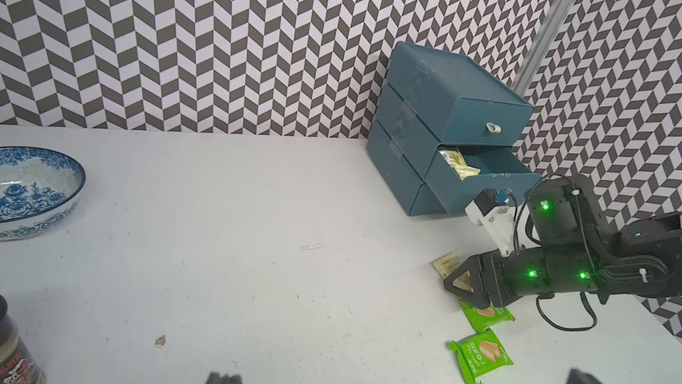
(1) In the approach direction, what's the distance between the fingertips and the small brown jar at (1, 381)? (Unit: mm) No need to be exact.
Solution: 101
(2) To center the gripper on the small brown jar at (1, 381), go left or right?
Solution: left
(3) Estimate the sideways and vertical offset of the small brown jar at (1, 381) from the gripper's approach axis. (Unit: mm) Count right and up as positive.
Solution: (-284, -142)
